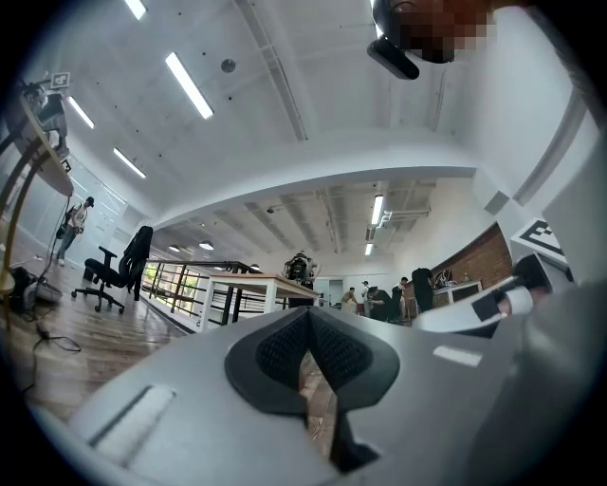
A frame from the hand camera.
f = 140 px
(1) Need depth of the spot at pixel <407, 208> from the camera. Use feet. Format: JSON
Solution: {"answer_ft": 15.8}
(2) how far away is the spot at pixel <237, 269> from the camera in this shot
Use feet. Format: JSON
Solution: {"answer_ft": 7.4}
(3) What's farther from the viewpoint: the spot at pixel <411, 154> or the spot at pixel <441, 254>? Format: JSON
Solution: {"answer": "spot at pixel <441, 254>"}
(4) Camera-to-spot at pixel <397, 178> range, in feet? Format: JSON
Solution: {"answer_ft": 7.8}
